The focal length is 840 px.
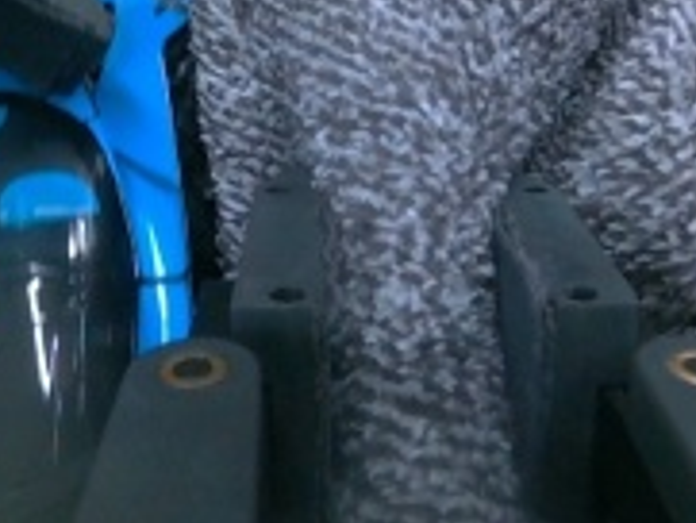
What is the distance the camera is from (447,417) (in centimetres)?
7.6

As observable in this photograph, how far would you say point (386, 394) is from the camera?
7.6cm

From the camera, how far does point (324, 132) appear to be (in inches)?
3.22

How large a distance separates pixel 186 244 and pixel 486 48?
0.047 metres

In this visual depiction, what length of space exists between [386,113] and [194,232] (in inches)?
1.44

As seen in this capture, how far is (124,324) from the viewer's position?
10.3cm

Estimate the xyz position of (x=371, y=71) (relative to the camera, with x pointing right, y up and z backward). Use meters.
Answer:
(0.002, 0.018, -0.080)

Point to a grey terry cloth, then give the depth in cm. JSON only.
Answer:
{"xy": [517, 32], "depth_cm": 8.0}

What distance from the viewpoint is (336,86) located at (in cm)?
8.2

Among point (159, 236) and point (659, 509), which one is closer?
point (659, 509)

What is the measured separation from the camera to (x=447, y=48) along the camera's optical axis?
0.079m

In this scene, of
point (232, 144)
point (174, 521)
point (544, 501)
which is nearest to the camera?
point (174, 521)

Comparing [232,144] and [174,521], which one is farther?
[232,144]

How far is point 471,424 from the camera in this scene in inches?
3.00

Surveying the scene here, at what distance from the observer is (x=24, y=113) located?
11.6cm

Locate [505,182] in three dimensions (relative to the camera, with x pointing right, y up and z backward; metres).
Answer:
(0.015, 0.008, -0.082)
